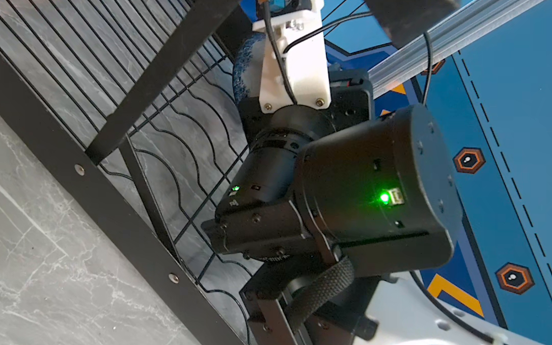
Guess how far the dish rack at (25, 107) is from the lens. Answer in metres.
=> It's 0.203 m away.
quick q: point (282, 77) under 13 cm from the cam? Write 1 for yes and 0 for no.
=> 0
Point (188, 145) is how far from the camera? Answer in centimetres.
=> Approximately 36.0 cm.
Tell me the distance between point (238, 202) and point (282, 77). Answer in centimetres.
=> Just about 9.2 cm.
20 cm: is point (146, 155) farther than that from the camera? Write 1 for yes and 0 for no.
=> 1
